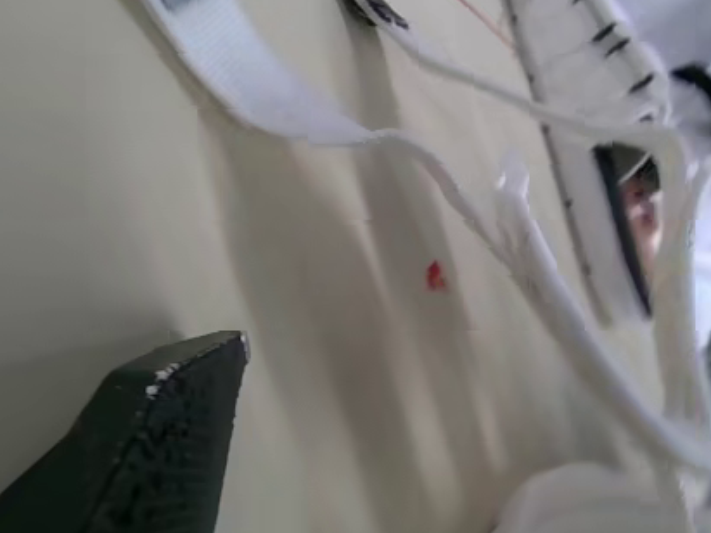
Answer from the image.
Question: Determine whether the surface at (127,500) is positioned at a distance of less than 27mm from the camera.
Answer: No.

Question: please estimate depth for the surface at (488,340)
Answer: About 211mm.

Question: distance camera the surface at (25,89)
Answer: About 95mm.

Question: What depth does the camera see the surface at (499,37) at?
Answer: About 385mm.

